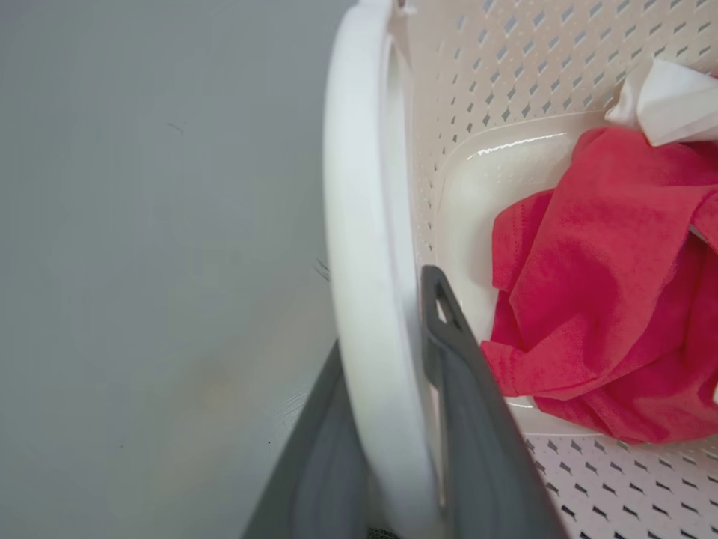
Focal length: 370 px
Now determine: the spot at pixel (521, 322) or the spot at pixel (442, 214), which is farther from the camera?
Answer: the spot at pixel (442, 214)
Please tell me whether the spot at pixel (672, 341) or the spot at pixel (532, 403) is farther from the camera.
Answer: the spot at pixel (532, 403)
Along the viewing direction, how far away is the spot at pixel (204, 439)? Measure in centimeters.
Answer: 25.3 cm
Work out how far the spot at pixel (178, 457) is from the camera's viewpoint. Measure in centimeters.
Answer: 25.5 cm
